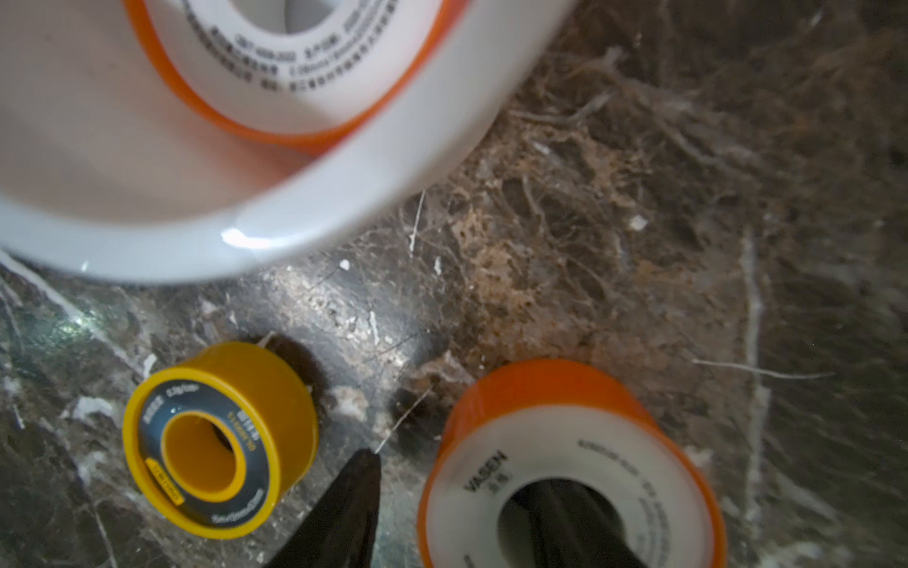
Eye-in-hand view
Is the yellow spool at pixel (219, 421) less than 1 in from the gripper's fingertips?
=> no
